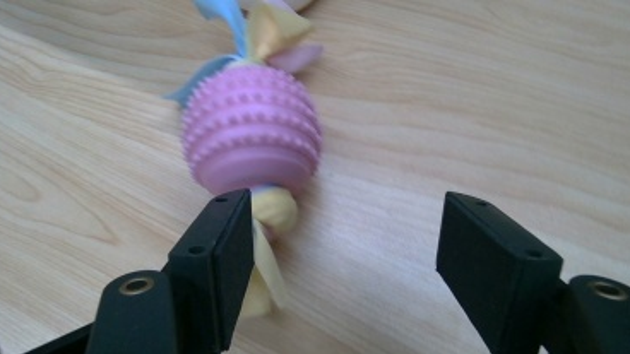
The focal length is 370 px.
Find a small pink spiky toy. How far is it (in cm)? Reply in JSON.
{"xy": [252, 132], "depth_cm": 12.9}
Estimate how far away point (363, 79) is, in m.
0.21
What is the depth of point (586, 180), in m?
0.18
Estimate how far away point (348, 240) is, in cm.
16.6
